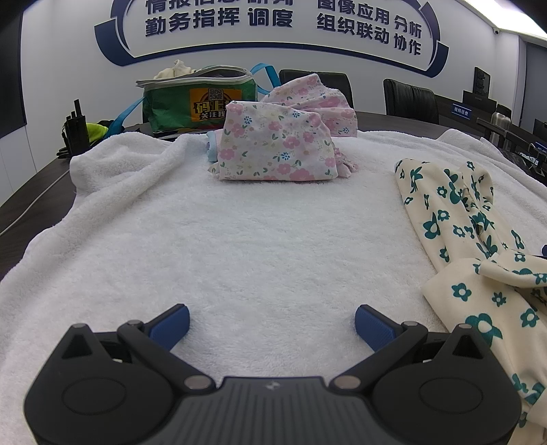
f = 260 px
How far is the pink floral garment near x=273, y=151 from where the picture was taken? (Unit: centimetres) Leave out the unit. 27.3
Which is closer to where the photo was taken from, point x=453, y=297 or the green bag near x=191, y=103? point x=453, y=297
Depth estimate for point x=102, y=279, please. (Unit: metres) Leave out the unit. 0.165
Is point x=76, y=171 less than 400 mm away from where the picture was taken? yes
